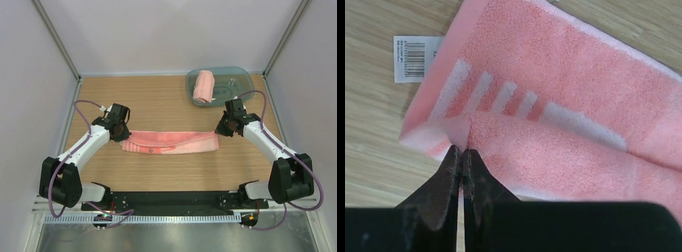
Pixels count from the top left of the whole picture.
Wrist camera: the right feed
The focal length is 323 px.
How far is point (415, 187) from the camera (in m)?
0.24
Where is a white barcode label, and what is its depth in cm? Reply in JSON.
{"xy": [414, 58], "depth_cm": 20.6}
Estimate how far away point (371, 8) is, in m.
0.19
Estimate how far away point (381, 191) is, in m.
0.24
